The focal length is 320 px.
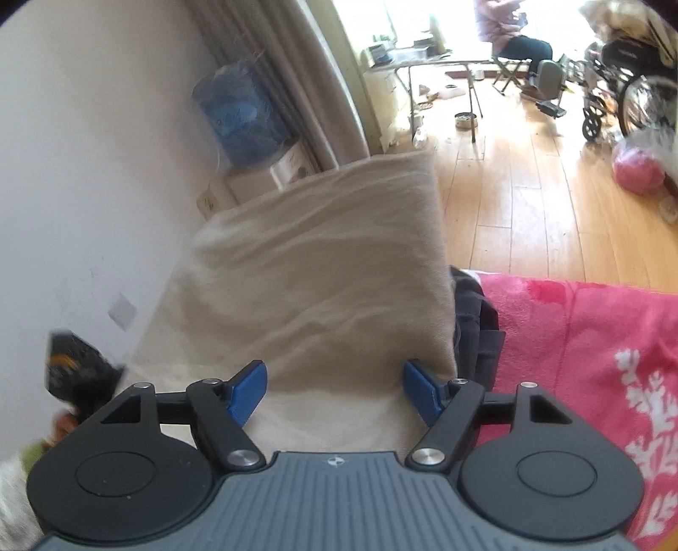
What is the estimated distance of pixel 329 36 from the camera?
37.42 inches

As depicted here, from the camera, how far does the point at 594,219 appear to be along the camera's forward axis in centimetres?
81.0

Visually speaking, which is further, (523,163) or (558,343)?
(523,163)

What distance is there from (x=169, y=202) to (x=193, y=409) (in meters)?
1.000

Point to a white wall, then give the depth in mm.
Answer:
(85, 169), 622 mm

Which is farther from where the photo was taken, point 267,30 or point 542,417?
point 267,30

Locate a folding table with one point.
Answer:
(457, 61)

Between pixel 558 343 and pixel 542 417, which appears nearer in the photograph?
pixel 542 417

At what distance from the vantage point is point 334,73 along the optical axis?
0.872 meters

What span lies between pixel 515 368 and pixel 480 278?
0.343 ft

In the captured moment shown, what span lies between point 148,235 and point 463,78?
7.297 ft

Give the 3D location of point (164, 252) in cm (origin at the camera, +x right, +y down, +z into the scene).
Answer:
(-53.7, -14.4, 90.6)

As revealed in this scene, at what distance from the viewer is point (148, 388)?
7.5cm

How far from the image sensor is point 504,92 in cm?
160.8

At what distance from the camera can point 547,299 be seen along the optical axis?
24.8 cm

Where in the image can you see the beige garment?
(321,271)

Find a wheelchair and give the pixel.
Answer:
(626, 93)

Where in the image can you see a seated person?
(508, 33)

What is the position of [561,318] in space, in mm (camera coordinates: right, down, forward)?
(200, 18, 233)

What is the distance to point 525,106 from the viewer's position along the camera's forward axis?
140.9 cm

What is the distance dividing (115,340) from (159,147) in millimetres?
604

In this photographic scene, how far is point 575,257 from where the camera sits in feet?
2.542

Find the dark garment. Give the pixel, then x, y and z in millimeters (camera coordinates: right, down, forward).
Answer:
(474, 313), at (104, 11, 223)
